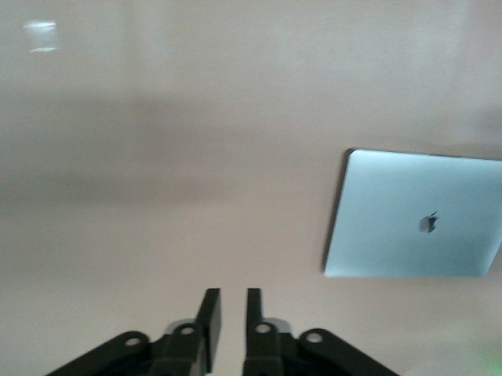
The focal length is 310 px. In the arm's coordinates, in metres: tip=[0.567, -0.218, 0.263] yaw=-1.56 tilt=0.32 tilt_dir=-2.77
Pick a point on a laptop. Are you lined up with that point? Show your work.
Laptop: pixel (417, 215)
Going straight down, the gripper lands at: (222, 163)
Error right in the picture ≈ 0.300 m
Error up in the picture ≈ -0.099 m
Picture right, in the arm's axes = (cos(yaw), sin(yaw)) = (cos(-1.56), sin(-1.56)) = (0.011, -1.000)
Picture up, in the arm's axes = (-sin(yaw), cos(yaw)) = (1.000, 0.011)
Move = error right × picture right + error up × picture up = 0.300 × (0.011, -1.000) + (-0.099) × (1.000, 0.011) = (-0.096, -0.301) m
Goal = tip + move = (0.567, -0.218) + (-0.096, -0.301) = (0.471, -0.519) m
Distance to move = √((-0.096)² + (-0.301)²) = 0.316 m
Lined up (within 0.02 m)? 0.316 ≥ 0.02, so no
